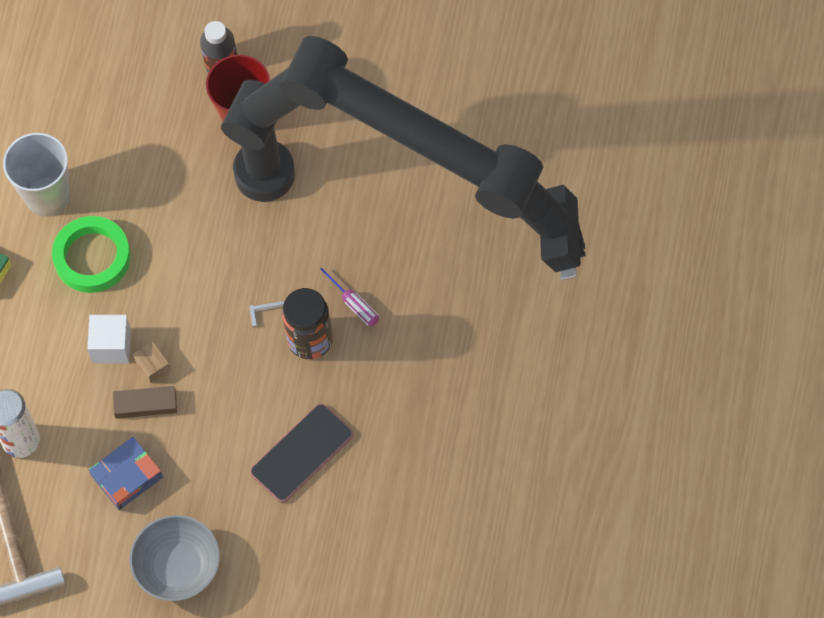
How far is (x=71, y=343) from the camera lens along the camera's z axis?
410.2cm

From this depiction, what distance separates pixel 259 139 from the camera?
3.989 metres

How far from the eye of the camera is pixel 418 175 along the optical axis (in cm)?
418.4

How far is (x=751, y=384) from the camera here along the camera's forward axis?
13.252ft

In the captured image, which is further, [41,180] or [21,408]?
[41,180]

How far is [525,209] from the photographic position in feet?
12.434

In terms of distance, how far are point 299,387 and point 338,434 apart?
0.092 metres

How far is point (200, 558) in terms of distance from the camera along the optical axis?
3.965 meters

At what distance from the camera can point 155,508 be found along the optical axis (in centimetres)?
400.0

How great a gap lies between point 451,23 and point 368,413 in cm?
62.1

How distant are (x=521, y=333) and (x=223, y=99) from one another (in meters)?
0.559

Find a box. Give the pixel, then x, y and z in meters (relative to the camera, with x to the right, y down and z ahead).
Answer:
(125, 473), at (-0.391, 0.225, 3.992)

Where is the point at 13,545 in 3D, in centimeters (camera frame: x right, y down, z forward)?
(-54.0, 32.1, 396.0)

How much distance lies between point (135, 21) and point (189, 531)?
80.4 cm

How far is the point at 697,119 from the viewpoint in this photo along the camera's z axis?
4.202m

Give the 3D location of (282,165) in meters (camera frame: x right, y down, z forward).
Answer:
(-0.185, -0.204, 4.160)
